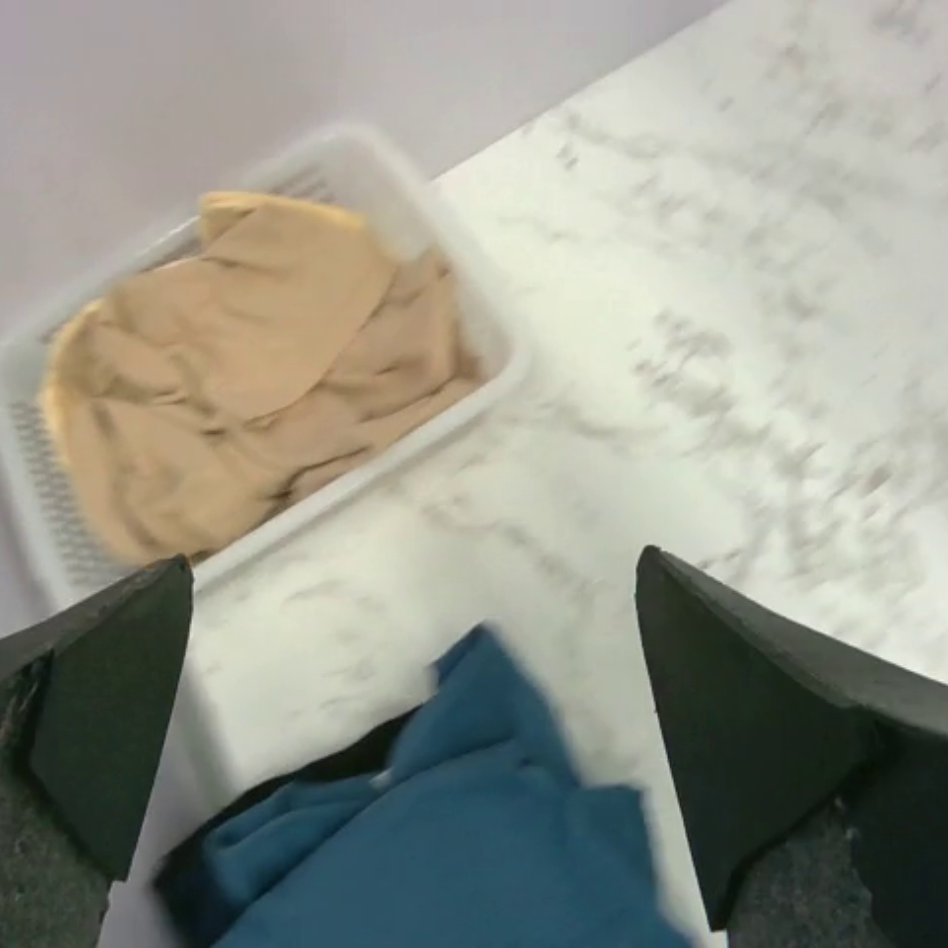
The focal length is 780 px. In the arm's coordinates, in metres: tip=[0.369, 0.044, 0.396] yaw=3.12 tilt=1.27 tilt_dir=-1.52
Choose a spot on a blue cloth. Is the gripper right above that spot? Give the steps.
Blue cloth: pixel (478, 844)
Going straight down, the gripper lands at: (554, 715)
Gap right in the image ≈ -0.041 m
Gap up in the image ≈ -0.066 m
Image right, in the arm's axes = (cos(yaw), sin(yaw)) = (cos(3.12), sin(3.12)) = (-1.000, 0.022)
Image up, in the arm's axes = (-sin(yaw), cos(yaw)) = (-0.022, -1.000)
Move = gap right × image right + gap up × image up = -0.041 × (-1.000, 0.022) + (-0.066) × (-0.022, -1.000) = (0.042, 0.065) m
Goal = tip + move = (0.369, 0.044) + (0.042, 0.065) = (0.411, 0.109) m
Distance to move = √(0.042² + 0.065²) = 0.077 m
Lined up (within 0.02 m)? 0.077 ≥ 0.02, so no
